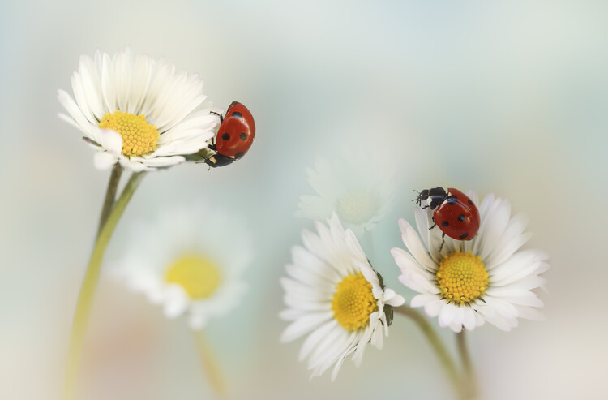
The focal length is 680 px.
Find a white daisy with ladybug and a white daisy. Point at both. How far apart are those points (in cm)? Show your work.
White daisy with ladybug: at (470, 260), depth ≈ 7.8 cm
White daisy: at (334, 299), depth ≈ 7.9 cm
Difference in the image plane ≈ 1.6 cm
Depth difference = 7.9 − 7.8 = 0.1 cm
Straight-line distance = √(difference in the image plane² + depth difference²) = √(1.6² + 0.1²) = 1.6 cm
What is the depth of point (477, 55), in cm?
8.8
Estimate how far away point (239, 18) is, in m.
0.088
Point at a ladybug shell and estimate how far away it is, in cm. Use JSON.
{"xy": [236, 131], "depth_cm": 8.0}
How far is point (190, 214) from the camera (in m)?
0.083
